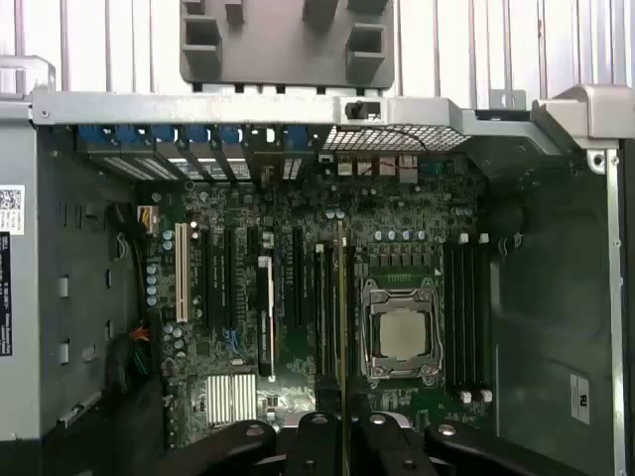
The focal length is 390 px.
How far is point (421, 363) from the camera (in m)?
0.366
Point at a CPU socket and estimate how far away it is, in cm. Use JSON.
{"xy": [400, 334], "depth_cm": 36.2}
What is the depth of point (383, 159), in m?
0.344
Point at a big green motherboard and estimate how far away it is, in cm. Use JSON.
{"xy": [335, 273], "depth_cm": 35.9}
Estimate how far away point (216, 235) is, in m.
0.355
